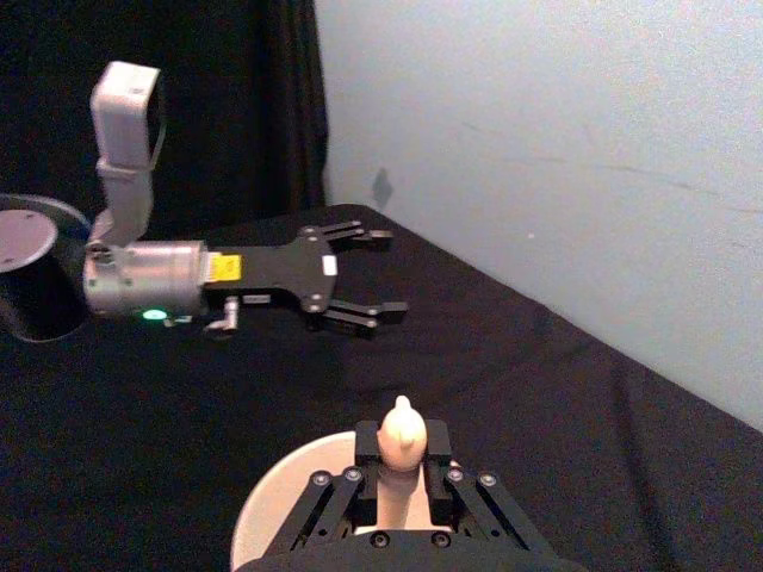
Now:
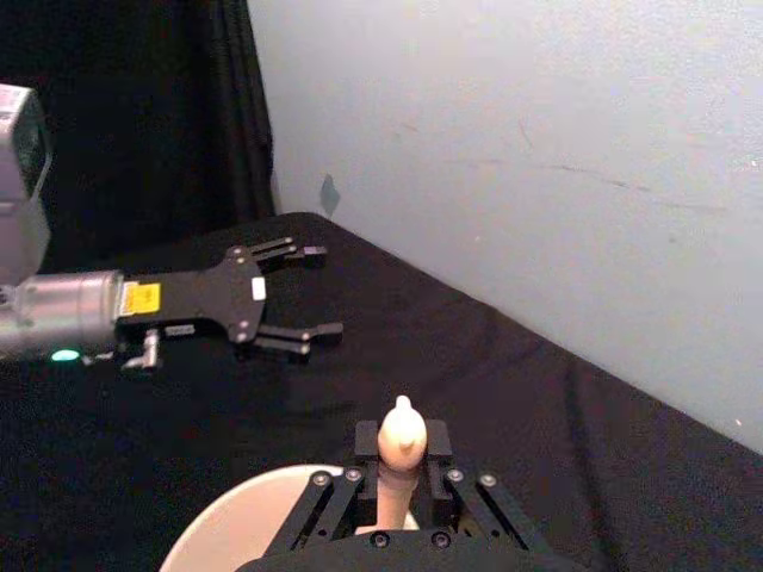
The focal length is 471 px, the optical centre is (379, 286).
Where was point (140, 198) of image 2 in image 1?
[201, 184]
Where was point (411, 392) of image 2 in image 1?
[460, 380]
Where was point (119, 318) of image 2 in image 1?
[205, 284]
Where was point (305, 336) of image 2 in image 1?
[372, 312]
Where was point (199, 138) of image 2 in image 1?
[260, 129]
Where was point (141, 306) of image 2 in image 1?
[224, 275]
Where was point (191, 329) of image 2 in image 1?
[266, 299]
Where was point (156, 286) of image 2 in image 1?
[237, 257]
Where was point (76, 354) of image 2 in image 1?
[164, 314]
